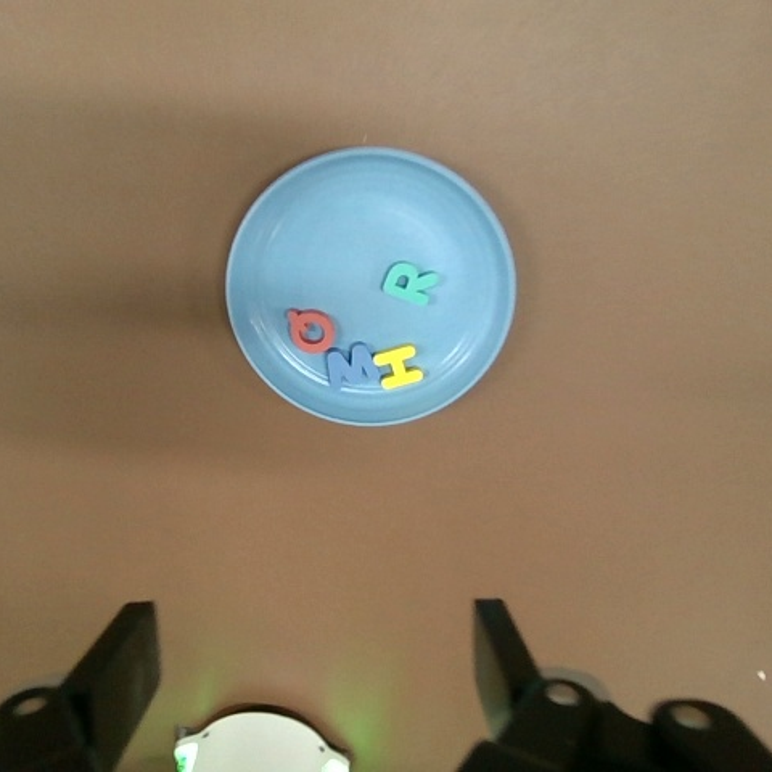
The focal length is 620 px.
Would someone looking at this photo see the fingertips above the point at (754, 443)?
No.

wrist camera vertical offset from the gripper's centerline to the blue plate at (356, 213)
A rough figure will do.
The up/down move of the end effector in its own frame that lines it up with the blue plate is 0.15 m up.

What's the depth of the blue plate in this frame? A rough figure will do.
From the lens, the blue plate is about 0.42 m away.

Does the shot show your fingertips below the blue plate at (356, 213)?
Yes.

